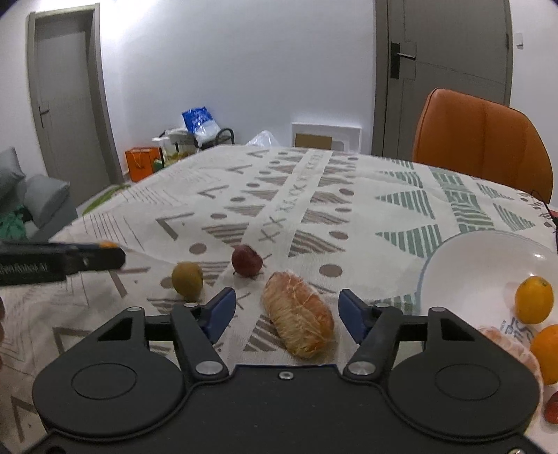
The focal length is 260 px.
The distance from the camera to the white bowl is 167 mm.
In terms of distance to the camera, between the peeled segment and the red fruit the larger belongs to the red fruit.
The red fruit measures 26 mm across.
